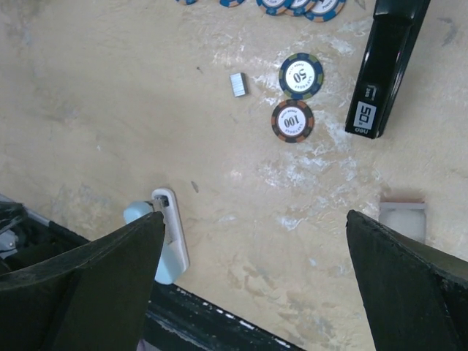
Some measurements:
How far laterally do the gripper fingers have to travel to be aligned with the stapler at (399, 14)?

0.089 m to the right

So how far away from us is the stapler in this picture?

0.190 m

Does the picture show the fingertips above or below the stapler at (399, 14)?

below

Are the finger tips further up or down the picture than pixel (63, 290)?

up

